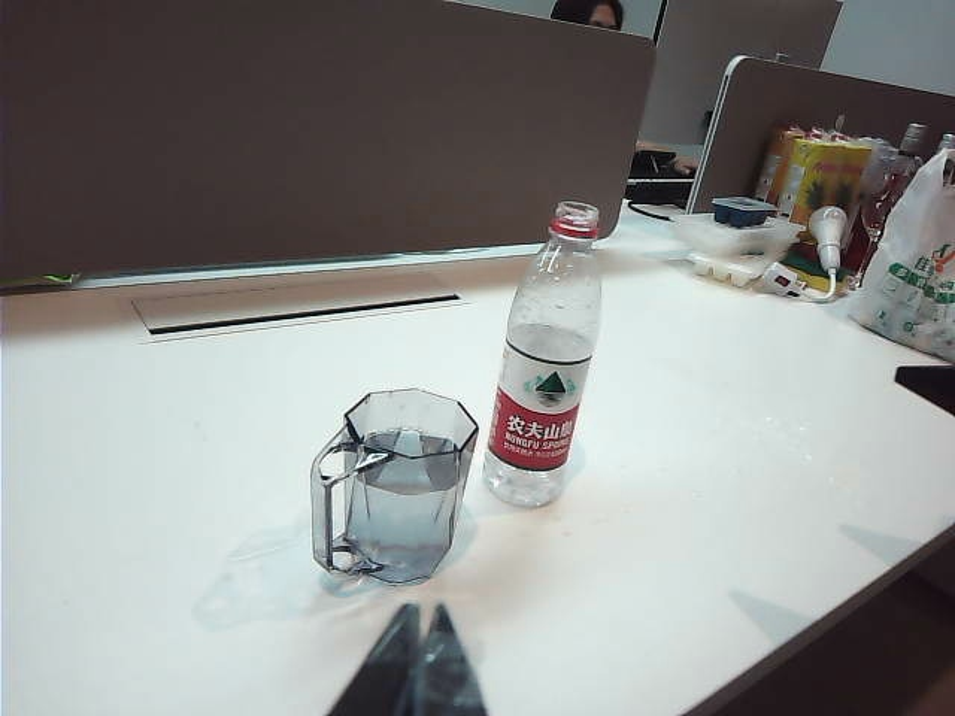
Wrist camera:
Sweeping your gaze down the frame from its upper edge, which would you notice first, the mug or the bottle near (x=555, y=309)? the bottle
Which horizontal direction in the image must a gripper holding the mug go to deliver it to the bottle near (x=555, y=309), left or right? right
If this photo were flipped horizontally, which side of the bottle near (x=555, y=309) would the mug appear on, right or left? right
